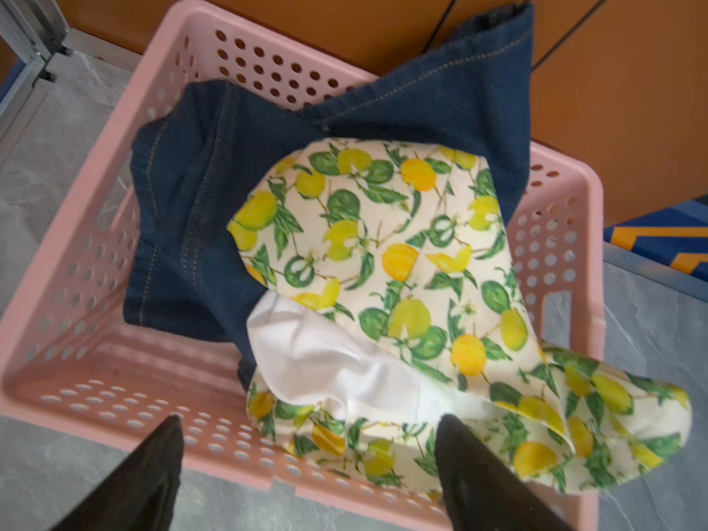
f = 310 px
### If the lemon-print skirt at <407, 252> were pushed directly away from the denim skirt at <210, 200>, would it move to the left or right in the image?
Right

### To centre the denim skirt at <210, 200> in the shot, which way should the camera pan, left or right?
Left

